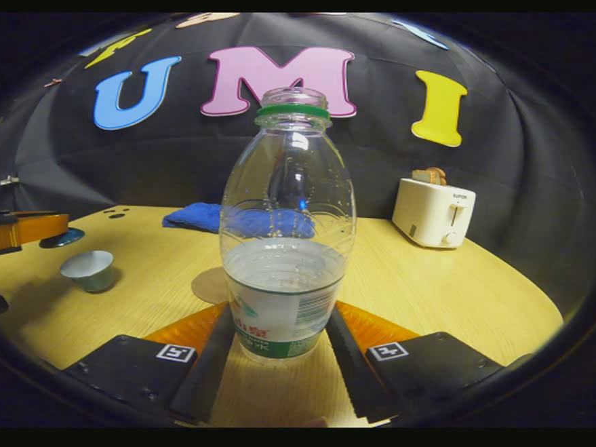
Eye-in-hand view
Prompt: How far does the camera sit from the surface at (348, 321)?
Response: 0.114 meters.

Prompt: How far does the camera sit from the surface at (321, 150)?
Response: 0.093 meters.

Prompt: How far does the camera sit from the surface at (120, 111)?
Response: 0.478 meters.

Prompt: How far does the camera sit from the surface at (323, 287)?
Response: 0.098 meters.

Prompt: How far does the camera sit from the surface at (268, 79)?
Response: 0.536 meters.

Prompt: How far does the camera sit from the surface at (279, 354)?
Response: 0.111 meters.

